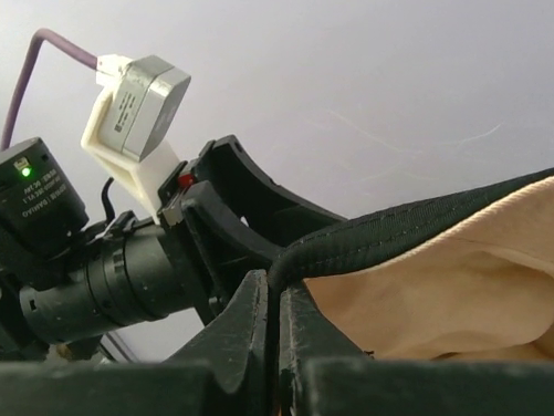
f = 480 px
Which one is less deep in the scene, pixel x=281, y=144 or pixel x=43, y=174? Answer in a sentence. Pixel x=43, y=174 is nearer.
What's the z-distance of pixel x=539, y=381 from the camera? Tell me briefly. 33 millimetres or so.
Which is the more faraway one, pixel x=310, y=228 or pixel x=223, y=236? Answer in a sentence. The more distant is pixel x=310, y=228.
Report the depth value at pixel x=207, y=108. Answer in a sentence. The depth is 637 millimetres.
the depth at pixel x=244, y=260? Tell me briefly. Somewhere near 230 millimetres.
What is the distance between pixel x=223, y=236 and pixel x=43, y=174, measured point to point? Tell me briefly. 115 millimetres or so.
